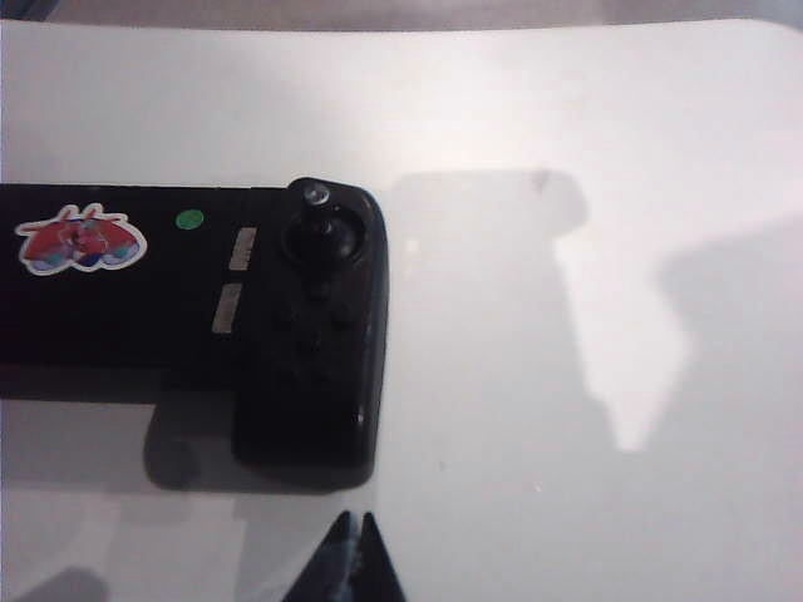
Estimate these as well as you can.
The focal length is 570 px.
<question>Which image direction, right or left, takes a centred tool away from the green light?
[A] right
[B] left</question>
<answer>[A] right</answer>
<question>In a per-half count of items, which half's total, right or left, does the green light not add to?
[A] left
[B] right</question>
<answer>[B] right</answer>
